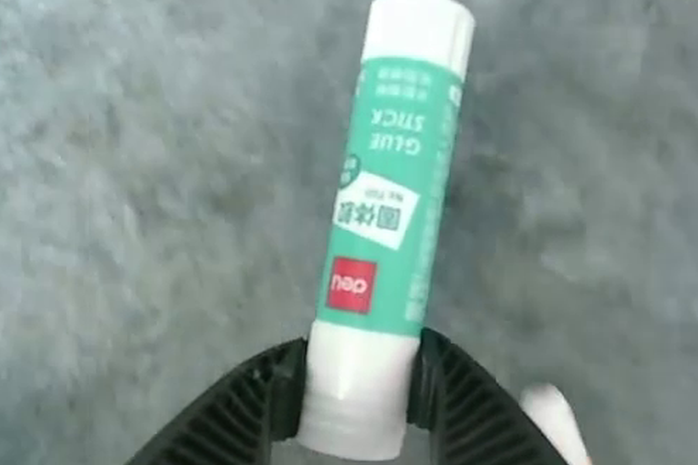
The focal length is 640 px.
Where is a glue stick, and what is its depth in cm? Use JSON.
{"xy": [387, 209], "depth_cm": 11.9}
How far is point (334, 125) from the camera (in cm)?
14.4
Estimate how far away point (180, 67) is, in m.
0.14
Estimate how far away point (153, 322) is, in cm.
14.7
